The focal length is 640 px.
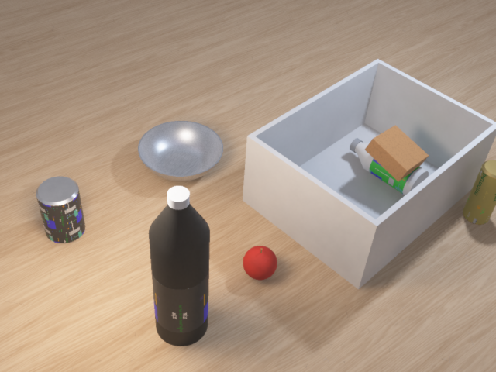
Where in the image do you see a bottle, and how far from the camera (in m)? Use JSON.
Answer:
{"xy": [180, 270], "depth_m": 0.910}

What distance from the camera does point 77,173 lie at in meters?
1.33

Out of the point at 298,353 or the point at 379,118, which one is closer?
the point at 298,353

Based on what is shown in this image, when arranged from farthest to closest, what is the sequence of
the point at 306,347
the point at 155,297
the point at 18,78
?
the point at 18,78
the point at 306,347
the point at 155,297

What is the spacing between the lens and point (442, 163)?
1.39 metres

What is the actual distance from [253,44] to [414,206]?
778 millimetres

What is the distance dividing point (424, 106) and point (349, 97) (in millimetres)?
157

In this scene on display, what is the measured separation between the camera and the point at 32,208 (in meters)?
1.25

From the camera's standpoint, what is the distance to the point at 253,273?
1125 mm

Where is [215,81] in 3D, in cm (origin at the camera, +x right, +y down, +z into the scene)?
(-8.0, -25.9, 158.9)

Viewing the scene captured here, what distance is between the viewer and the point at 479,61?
1.72 meters

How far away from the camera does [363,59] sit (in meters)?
1.70

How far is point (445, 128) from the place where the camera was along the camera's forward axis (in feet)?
4.38

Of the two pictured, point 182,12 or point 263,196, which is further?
point 182,12

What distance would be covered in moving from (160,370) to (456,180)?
2.169 ft

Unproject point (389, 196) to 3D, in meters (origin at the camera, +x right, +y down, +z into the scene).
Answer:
(0.293, 0.022, 1.327)

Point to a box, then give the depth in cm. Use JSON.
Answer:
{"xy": [396, 153], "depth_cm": 125.6}

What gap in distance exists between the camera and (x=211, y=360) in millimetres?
1035

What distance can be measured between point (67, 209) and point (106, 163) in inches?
9.48
